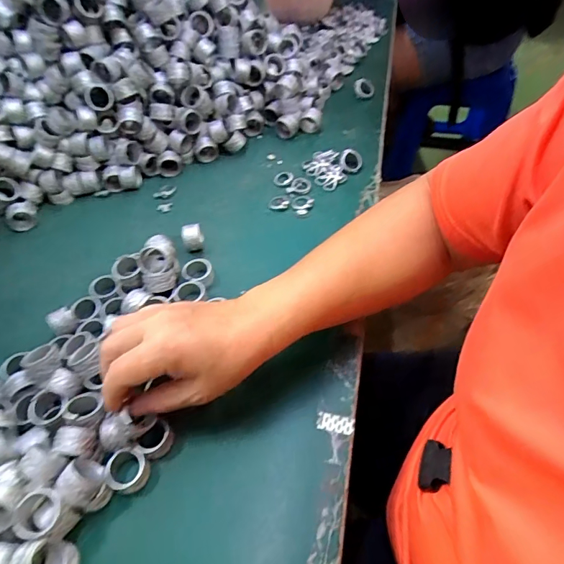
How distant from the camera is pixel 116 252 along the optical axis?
48.6 cm

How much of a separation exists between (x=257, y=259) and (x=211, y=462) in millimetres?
211

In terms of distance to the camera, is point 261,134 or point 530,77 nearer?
point 261,134

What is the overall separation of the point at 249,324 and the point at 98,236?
0.914ft

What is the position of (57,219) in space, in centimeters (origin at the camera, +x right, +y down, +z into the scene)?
(-26.4, -7.4, 51.4)

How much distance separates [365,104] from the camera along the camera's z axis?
1.943ft

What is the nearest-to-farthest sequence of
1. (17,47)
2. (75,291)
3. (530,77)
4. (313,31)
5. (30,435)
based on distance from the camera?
(30,435), (75,291), (17,47), (313,31), (530,77)

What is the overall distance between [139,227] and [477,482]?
417 mm

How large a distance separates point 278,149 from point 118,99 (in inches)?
7.77

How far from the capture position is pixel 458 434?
274 millimetres

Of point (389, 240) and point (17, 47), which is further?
point (17, 47)

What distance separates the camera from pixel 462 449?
10.48 inches

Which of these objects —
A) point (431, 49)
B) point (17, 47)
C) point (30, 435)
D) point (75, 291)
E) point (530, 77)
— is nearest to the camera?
point (30, 435)

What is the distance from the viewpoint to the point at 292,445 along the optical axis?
33.8 cm

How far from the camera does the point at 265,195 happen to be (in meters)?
0.505

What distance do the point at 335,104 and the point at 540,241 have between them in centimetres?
42.8

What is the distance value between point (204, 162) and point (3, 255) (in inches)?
10.01

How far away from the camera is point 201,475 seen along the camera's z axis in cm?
32.9

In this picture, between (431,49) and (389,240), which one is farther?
(431,49)

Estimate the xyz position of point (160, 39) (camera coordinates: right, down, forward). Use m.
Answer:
(-0.142, -0.282, 0.506)

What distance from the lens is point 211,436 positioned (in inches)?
13.46

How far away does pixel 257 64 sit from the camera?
0.533m

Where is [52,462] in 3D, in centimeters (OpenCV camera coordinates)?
(-15.9, 12.4, 30.1)
